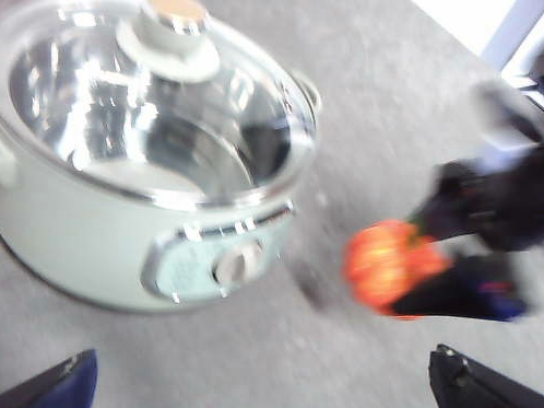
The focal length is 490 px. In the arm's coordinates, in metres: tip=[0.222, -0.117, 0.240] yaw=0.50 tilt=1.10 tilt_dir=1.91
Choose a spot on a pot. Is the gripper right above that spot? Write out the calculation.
Pot: pixel (142, 158)
Spot straight below the gripper: below the image
Gap right in the image ≈ -0.061 m
Gap up in the image ≈ 0.343 m
Image right, in the arm's axes = (cos(yaw), sin(yaw)) = (cos(0.50), sin(0.50)) = (0.878, 0.479)
Image up, in the arm's axes = (-sin(yaw), cos(yaw)) = (-0.479, 0.878)
Move = gap right · image right + gap up · image up = -0.061 · (0.878, 0.479) + 0.343 · (-0.479, 0.878) = (-0.218, 0.272) m
New position = tip + move = (0.222, -0.117) + (-0.218, 0.272) = (0.004, 0.155) m
Length of the move = √((-0.218)² + 0.272²) = 0.349 m
Lined up (within 0.02 m)? 0.349 ≥ 0.02, so no
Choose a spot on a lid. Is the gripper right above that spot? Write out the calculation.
Lid: pixel (196, 119)
Spot straight below the gripper: below the image
Gap right in the image ≈ -0.017 m
Gap up in the image ≈ 0.350 m
Image right, in the arm's axes = (cos(yaw), sin(yaw)) = (cos(0.50), sin(0.50)) = (0.878, 0.479)
Image up, in the arm's axes = (-sin(yaw), cos(yaw)) = (-0.479, 0.878)
Move = gap right · image right + gap up · image up = -0.017 · (0.878, 0.479) + 0.350 · (-0.479, 0.878) = (-0.183, 0.299) m
New position = tip + move = (0.222, -0.117) + (-0.183, 0.299) = (0.039, 0.182) m
Length of the move = √((-0.183)² + 0.299²) = 0.351 m
Lined up (within 0.02 m)? 0.351 ≥ 0.02, so no
